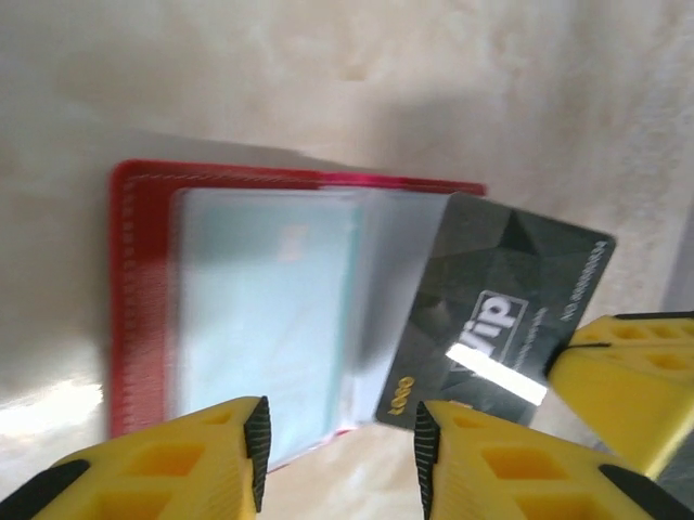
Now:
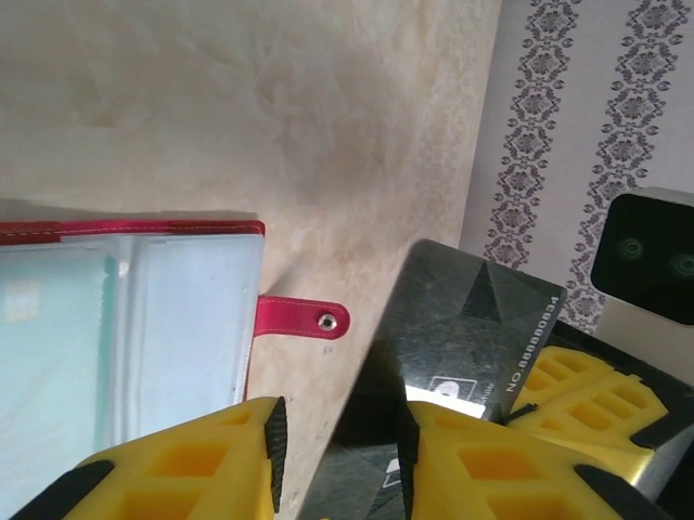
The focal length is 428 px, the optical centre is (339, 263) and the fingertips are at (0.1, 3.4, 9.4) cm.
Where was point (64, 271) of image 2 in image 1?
[323, 218]
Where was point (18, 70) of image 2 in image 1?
[297, 26]
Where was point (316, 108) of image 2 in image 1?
[545, 60]
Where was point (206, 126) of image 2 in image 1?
[440, 80]
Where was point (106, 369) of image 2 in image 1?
[345, 317]
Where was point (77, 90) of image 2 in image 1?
[338, 43]
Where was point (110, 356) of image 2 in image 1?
[349, 305]
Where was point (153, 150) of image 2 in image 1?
[393, 104]
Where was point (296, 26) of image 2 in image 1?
out of view
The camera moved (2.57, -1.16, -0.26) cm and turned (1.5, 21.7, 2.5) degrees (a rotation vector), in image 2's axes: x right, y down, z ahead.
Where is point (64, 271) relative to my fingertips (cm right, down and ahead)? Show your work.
Match in image 1: (323, 218)
Lens distortion: small
With the camera's turn undone = (323, 218) rotated by (-1.5, -21.7, -2.5) degrees = (148, 230)
Parallax in x = 148 − 64 = 84 px
Pixels from centre = 148 − 339 = -191 px
Depth = (focal length × move right − pixels from centre × move ahead) / parallax = (428 × 2.57 − (-191) × (-0.26)) / 84 = (1099.96 − 49.66) / 84 = 1050.3 / 84 = 12.5 cm
Right of the camera = (x − centre x) × depth / focal length = (64 − 339) × 12.5 / 428 = -8.0 cm
Down from the camera = (y − centre y) × depth / focal length = (271 − 263) × 12.5 / 428 = 0.2 cm
From the fingertips = (right, down, depth) − fingertips = (-8.0, 0.2, 12.5) − (0.1, 3.4, 9.4) = (-8.1, -3.2, 3.1) cm
Between the fingers? no
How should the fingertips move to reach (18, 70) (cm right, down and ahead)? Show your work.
Match in image 1: (297, 26)
Lens distortion: small
With the camera's turn undone = (297, 26) rotated by (-1.5, -21.7, -2.5) degrees = (108, 18)
Parallax in x = 108 − 18 = 90 px
Pixels from centre = 108 − 339 = -231 px
Depth = (focal length × move right − pixels from centre × move ahead) / parallax = (428 × 2.57 − (-231) × (-0.26)) / 90 = (1099.96 − 60.06) / 90 = 1039.9 / 90 = 11.6 cm
Right of the camera = (x − centre x) × depth / focal length = (18 − 339) × 11.6 / 428 = -8.7 cm
Down from the camera = (y − centre y) × depth / focal length = (70 − 263) × 11.6 / 428 = -5.2 cm
From the fingertips = (right, down, depth) − fingertips = (-8.7, -5.2, 11.6) − (0.1, 3.4, 9.4) = (-8.8, -8.6, 2.2) cm
Between the fingers? no
